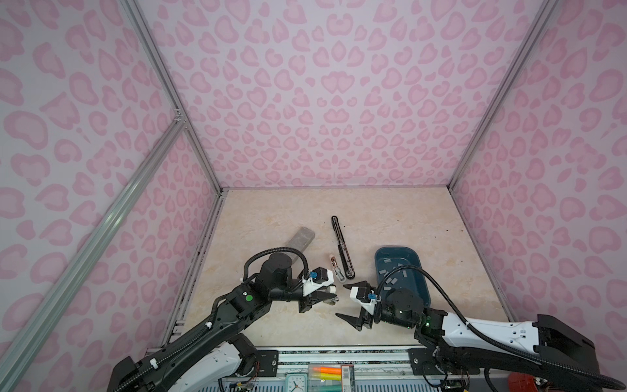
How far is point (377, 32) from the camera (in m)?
0.780
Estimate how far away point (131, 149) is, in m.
0.731
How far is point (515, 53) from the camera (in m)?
0.815
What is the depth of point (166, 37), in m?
0.770
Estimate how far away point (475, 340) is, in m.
0.523
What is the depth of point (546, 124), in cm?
75.5
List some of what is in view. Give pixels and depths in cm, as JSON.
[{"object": "black long stapler", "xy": [346, 259], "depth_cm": 94.8}, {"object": "aluminium base rail", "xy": [375, 368], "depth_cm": 74.0}]
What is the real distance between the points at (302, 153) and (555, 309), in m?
1.041
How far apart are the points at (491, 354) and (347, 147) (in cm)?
85.7
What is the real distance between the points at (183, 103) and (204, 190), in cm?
38.9
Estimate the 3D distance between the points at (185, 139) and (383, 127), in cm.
81.9
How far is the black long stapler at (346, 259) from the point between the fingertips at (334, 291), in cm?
26.7
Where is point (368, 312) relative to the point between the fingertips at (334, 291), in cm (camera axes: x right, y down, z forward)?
8.6, 4.0, -4.5
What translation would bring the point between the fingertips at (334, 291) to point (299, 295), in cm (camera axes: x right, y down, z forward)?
-9.2, -1.1, -6.6
